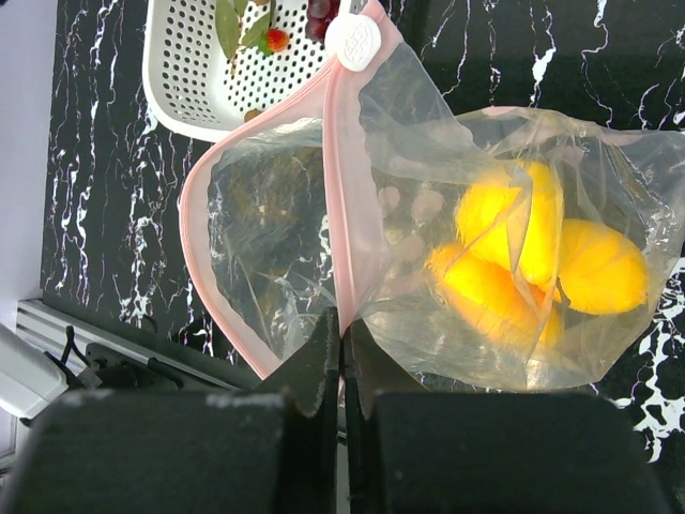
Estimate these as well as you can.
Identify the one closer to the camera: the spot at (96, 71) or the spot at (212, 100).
The spot at (212, 100).
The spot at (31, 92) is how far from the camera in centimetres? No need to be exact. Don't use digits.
Sixty-seven centimetres.
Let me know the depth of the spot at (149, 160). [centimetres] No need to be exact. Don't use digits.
Fifty-seven centimetres.
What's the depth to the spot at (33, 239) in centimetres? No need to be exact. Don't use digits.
Seventy-two centimetres.
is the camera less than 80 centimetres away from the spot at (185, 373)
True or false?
True.
